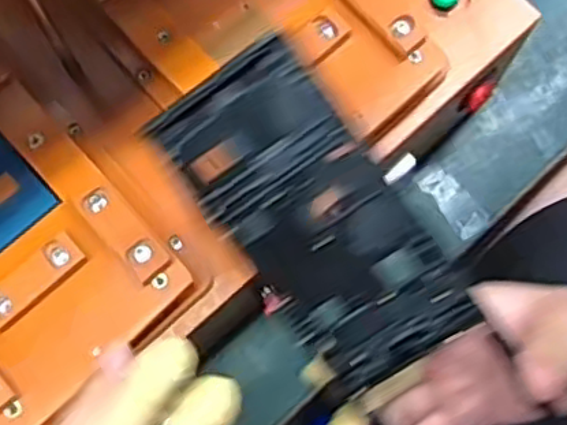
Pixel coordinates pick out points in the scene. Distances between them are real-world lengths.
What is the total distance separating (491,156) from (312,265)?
0.909ft

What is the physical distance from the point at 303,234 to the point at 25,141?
0.169 meters

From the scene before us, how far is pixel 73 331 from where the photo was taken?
39.7 centimetres

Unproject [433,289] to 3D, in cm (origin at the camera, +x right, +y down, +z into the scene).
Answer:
(6.4, 3.3, 34.4)

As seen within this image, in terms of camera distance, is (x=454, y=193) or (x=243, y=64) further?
(x=454, y=193)

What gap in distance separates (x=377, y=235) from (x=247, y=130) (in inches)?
2.74

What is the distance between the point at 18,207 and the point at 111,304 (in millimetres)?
71

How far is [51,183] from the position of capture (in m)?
0.417

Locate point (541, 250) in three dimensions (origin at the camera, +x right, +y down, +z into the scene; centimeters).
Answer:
(20.9, 3.1, 64.7)

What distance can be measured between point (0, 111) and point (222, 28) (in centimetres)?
12.5

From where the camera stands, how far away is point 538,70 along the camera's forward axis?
59.9 cm

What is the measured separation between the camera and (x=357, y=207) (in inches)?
13.22

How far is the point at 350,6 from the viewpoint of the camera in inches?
16.93

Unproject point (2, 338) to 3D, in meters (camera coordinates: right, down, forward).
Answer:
(-0.135, 0.060, 0.392)

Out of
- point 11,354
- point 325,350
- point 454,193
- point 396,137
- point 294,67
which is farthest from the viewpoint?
point 454,193

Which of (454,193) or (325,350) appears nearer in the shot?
(325,350)

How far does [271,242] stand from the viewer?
34.6cm

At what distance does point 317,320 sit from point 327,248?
33 millimetres

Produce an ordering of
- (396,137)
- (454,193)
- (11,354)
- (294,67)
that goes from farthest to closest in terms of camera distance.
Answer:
(454,193)
(396,137)
(11,354)
(294,67)

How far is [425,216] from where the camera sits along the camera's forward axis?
570 millimetres

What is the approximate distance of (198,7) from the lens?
44.4cm

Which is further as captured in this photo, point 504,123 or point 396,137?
point 504,123

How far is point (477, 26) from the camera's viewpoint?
476 millimetres
